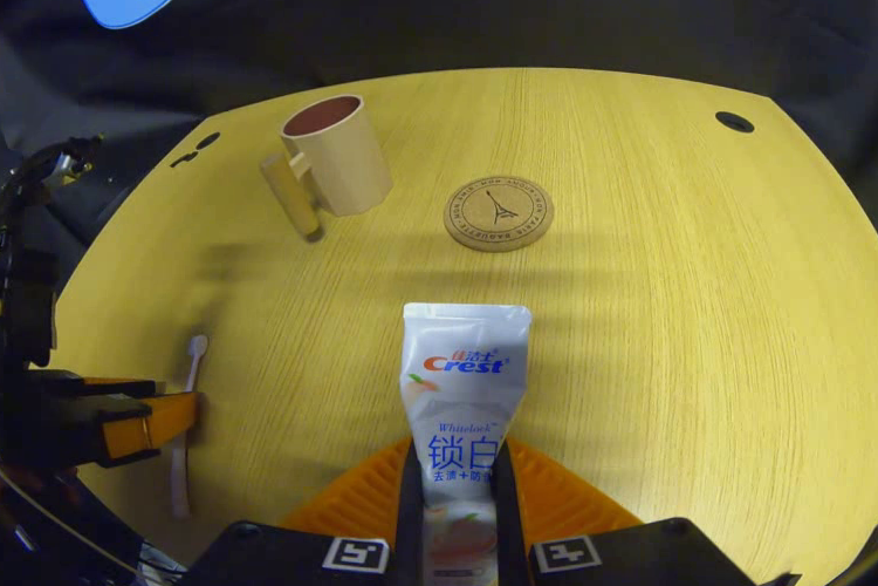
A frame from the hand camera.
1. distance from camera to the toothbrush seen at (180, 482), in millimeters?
about 207 millimeters
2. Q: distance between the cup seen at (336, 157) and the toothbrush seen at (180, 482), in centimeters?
about 34.1 centimeters
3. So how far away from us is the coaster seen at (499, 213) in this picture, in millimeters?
about 310 millimeters
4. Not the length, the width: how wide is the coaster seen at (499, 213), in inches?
about 3.6 inches
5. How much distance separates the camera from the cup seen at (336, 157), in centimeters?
about 28.5 centimeters
